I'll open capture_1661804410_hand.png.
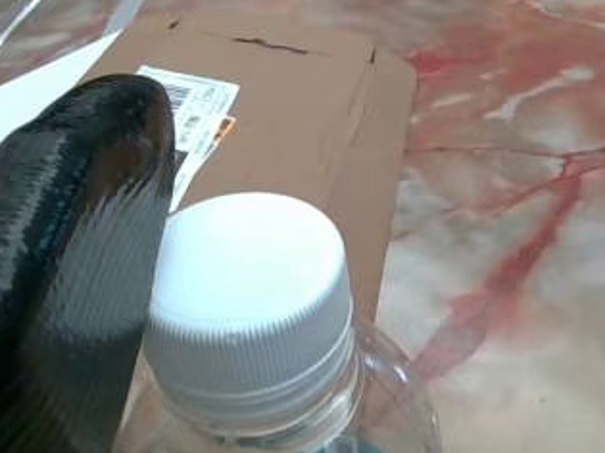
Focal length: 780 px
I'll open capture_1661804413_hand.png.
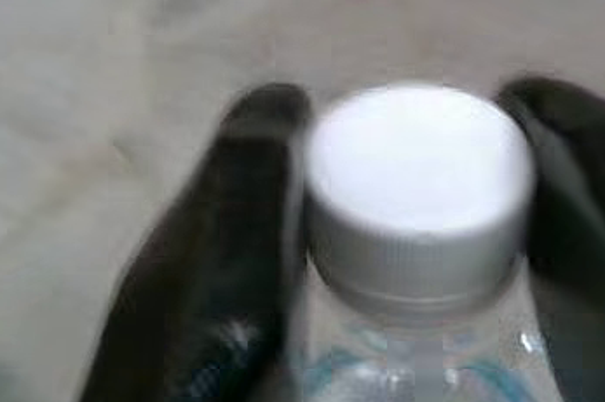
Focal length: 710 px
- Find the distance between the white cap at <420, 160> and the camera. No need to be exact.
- 8 centimetres
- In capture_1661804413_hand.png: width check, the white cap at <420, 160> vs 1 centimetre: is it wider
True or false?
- true
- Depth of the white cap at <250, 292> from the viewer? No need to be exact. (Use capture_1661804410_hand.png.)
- 9 centimetres
